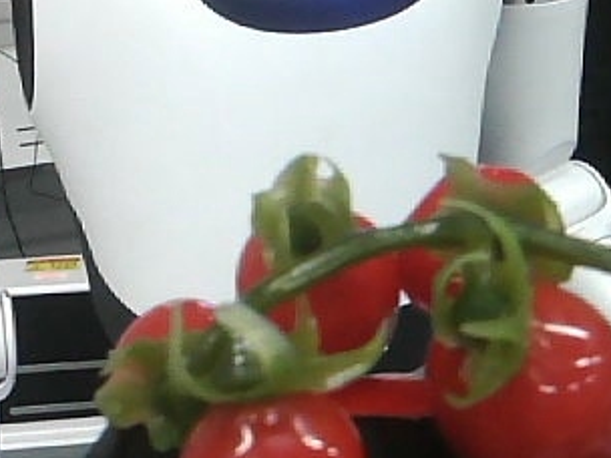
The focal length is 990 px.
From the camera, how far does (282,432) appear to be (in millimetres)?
90

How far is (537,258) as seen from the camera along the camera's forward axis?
0.101m

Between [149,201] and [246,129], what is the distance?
0.246 ft

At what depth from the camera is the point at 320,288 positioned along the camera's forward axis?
10.2 centimetres

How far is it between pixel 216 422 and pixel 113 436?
19mm

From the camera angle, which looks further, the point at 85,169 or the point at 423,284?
the point at 85,169

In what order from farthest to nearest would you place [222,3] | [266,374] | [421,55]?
1. [421,55]
2. [222,3]
3. [266,374]

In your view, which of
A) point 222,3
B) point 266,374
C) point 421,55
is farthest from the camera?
point 421,55

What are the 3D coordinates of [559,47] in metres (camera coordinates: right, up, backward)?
(0.193, 0.138, -0.763)

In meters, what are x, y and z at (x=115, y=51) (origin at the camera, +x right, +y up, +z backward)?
(-0.107, 0.100, -0.554)

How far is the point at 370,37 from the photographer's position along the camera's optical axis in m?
0.570

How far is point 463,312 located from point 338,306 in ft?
0.043

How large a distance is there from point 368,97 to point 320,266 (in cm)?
49.0

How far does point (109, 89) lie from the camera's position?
1.854 ft

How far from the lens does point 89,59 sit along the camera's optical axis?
562 millimetres

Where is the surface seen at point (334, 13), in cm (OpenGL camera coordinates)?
(1.6, 12.1, -55.7)

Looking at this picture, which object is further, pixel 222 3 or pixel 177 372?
pixel 222 3

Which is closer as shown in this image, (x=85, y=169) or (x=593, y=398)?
(x=593, y=398)

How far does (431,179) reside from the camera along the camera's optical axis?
24.57 inches

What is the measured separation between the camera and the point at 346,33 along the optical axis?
563 mm

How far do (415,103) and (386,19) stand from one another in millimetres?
57

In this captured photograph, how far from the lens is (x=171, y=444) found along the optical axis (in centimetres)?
9.8
